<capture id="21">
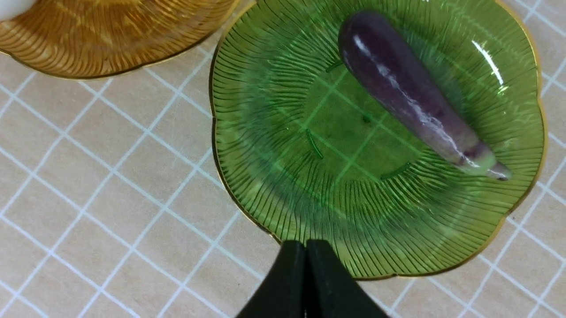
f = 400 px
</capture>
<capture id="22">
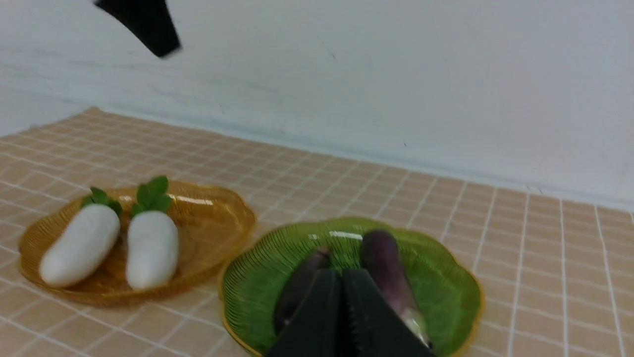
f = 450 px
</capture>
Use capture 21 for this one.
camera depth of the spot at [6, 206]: 30.7 centimetres
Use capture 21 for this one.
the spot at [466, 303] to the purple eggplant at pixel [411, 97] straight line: 17.4 centimetres
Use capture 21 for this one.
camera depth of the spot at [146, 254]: 31.1 centimetres
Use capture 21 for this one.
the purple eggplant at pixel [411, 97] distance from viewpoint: 29.2 centimetres
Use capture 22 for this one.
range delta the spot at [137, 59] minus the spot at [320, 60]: 14.4 centimetres
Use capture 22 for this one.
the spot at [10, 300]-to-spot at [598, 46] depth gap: 14.8 centimetres
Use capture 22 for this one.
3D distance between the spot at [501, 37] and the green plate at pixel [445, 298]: 39.4 centimetres
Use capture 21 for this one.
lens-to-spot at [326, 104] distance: 33.0 centimetres
